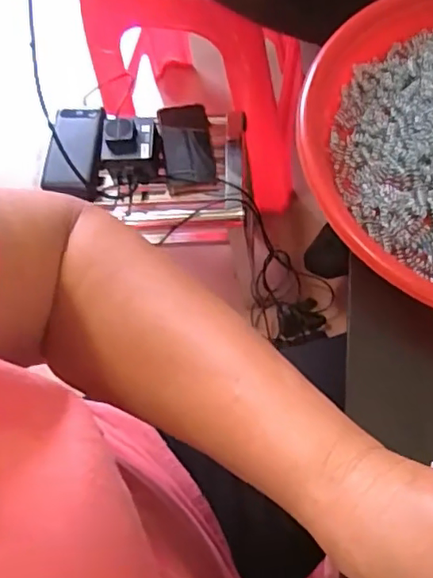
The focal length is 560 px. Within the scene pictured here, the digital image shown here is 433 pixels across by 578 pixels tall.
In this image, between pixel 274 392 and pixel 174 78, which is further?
pixel 174 78

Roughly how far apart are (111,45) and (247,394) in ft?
2.969

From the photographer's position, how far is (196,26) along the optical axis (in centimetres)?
92.0

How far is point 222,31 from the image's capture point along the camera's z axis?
0.934 metres

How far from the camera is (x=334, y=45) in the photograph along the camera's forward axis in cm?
33.1

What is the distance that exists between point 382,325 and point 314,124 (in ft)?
0.409

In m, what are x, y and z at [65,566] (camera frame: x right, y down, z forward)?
(-0.048, 0.093, 0.197)

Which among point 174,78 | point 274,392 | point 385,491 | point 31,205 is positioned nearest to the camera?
point 385,491

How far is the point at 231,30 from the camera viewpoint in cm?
93.5

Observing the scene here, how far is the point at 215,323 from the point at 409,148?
0.152m

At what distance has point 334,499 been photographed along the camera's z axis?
0.195m

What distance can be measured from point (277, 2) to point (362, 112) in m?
0.544

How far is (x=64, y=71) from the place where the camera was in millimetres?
1779

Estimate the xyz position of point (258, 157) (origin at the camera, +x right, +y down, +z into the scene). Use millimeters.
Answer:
(96, -263, 1157)

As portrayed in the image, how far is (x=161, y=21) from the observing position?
3.000 ft

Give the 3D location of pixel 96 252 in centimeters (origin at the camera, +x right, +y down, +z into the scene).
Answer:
(-5.7, -1.8, 30.8)

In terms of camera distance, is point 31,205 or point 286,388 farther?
point 31,205

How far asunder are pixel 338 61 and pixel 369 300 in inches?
5.74

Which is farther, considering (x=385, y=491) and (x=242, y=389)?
(x=242, y=389)

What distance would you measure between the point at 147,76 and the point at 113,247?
3.912 ft

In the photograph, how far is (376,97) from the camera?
335 mm

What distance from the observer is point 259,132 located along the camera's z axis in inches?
44.03

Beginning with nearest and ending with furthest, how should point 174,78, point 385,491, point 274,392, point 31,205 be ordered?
1. point 385,491
2. point 274,392
3. point 31,205
4. point 174,78
